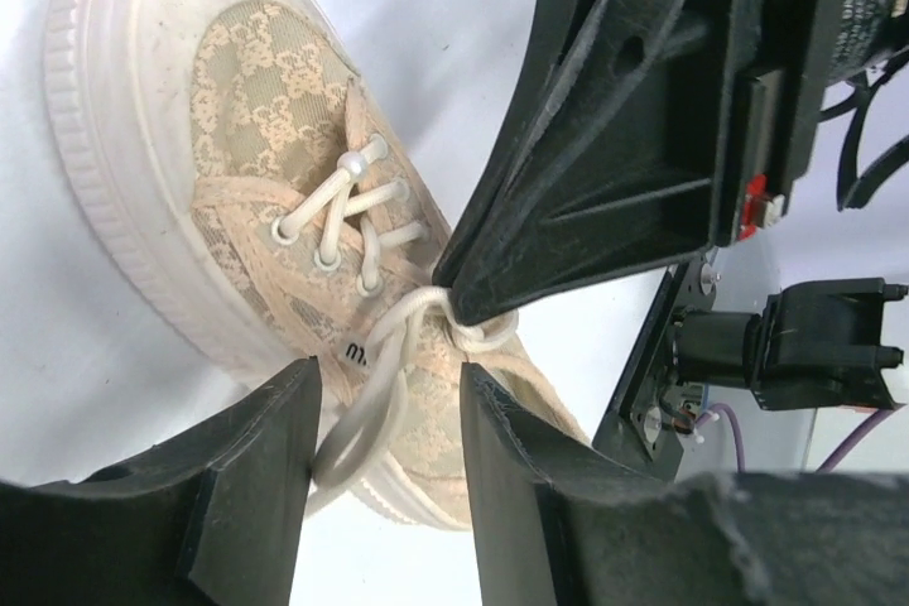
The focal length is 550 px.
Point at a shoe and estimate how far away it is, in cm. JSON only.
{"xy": [261, 211], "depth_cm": 15.7}
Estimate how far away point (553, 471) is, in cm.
7.7
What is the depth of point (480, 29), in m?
0.29
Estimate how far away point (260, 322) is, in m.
0.16
